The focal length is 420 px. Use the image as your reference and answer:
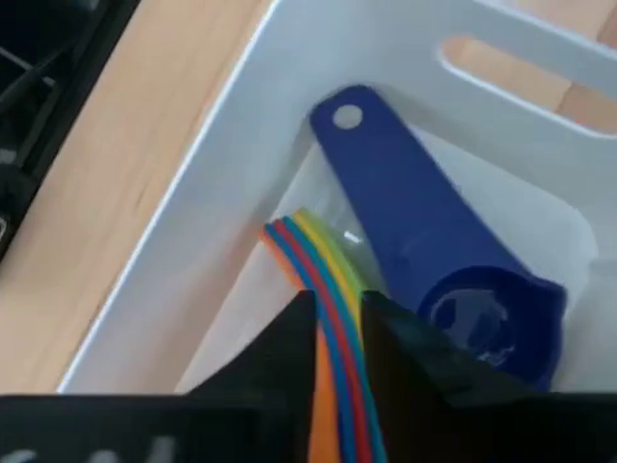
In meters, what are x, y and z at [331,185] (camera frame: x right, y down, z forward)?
(0.010, -0.019, 0.178)

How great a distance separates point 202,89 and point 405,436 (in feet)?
0.55

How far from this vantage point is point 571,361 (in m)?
0.16

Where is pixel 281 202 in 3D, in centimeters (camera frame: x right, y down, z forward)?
(-1.2, -1.2, 18.1)

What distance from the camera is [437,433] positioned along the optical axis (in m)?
0.06

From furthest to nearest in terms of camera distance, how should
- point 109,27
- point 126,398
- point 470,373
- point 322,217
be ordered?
point 109,27, point 322,217, point 470,373, point 126,398

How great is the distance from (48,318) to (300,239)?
0.13 m

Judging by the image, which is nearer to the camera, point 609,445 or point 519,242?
point 609,445

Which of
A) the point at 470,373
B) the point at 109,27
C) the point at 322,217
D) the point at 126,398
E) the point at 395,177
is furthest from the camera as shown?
the point at 109,27

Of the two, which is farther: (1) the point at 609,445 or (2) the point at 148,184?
(2) the point at 148,184

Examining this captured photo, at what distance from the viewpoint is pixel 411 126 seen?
0.17 meters

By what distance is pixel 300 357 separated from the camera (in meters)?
0.07

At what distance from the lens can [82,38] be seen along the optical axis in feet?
0.65

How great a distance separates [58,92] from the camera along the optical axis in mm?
198

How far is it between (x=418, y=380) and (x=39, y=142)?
0.20 m

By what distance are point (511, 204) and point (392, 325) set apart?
0.11m

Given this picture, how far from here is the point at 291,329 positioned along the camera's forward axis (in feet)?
0.26

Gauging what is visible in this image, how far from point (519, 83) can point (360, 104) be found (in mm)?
65

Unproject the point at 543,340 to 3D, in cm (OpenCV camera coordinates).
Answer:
(7.9, 3.6, 14.0)

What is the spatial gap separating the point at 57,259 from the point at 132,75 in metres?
0.09

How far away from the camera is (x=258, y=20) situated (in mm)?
189

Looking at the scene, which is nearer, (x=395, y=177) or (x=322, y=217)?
(x=395, y=177)

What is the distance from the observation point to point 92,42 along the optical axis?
0.653 ft
